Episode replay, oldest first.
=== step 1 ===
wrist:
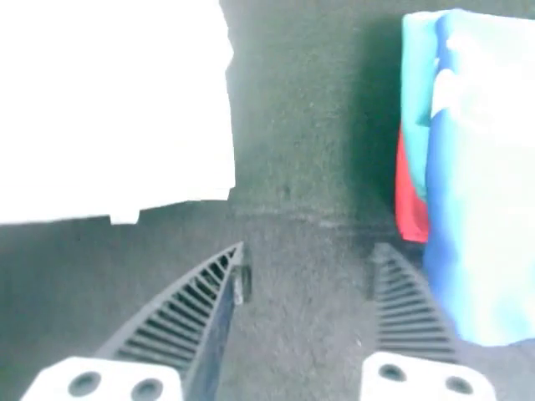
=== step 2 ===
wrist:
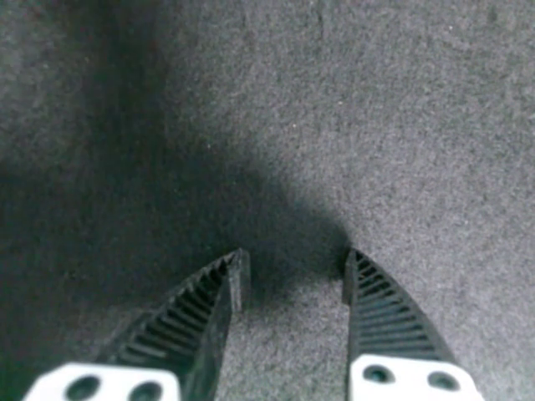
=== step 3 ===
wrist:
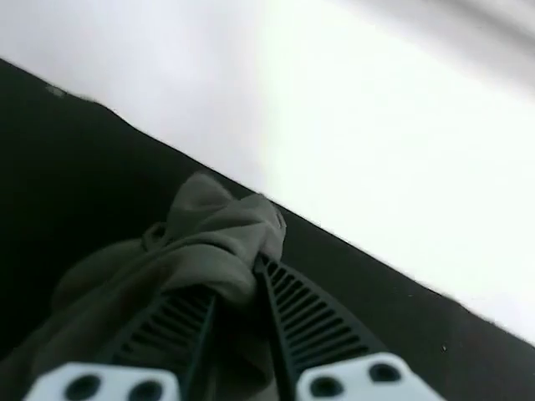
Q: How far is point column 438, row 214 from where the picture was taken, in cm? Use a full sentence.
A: The depth at point column 438, row 214 is 35.5 cm.
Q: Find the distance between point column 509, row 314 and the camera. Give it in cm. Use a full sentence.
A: The camera is separated from point column 509, row 314 by 37.5 cm.
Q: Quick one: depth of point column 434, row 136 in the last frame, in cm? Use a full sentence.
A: Looking through the camera, point column 434, row 136 in the last frame is about 33.3 cm away.
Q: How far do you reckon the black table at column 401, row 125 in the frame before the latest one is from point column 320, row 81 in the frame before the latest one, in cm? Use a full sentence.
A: Measured point to point, the black table at column 401, row 125 in the frame before the latest one and point column 320, row 81 in the frame before the latest one are 3.3 cm apart.
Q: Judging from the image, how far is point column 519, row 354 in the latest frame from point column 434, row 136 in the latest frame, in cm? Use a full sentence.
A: The real-world distance between point column 519, row 354 in the latest frame and point column 434, row 136 in the latest frame is approximately 23.1 cm.
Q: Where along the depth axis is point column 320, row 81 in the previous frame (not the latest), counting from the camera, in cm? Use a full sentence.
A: Point column 320, row 81 in the previous frame (not the latest) lies at roughly 13.3 cm from the camera.
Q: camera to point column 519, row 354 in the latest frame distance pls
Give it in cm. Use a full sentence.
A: The camera is separated from point column 519, row 354 in the latest frame by 36.7 cm.
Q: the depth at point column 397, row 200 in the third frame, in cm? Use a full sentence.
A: The z-distance from the camera to point column 397, row 200 in the third frame is 35.8 cm.
